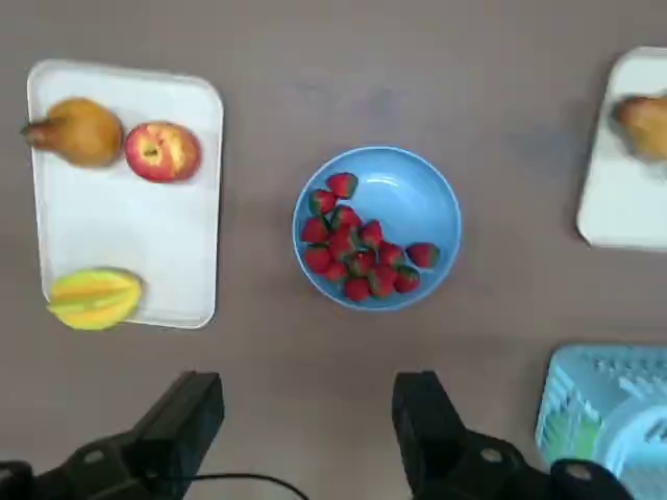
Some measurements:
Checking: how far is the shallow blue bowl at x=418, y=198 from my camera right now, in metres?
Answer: 0.483 meters, roughly.
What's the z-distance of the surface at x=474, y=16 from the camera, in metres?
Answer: Close to 0.438 meters.
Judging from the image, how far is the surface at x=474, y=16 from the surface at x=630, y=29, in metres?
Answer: That's roughly 0.172 meters.
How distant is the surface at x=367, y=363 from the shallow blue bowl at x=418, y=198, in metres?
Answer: Approximately 0.231 meters.
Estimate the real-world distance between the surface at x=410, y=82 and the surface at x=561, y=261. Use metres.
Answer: Close to 0.293 meters.
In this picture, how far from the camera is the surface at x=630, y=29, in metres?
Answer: Roughly 0.440 meters.
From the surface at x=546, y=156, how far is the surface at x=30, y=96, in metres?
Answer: Just about 0.605 meters.
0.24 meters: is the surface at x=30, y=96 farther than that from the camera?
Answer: Yep
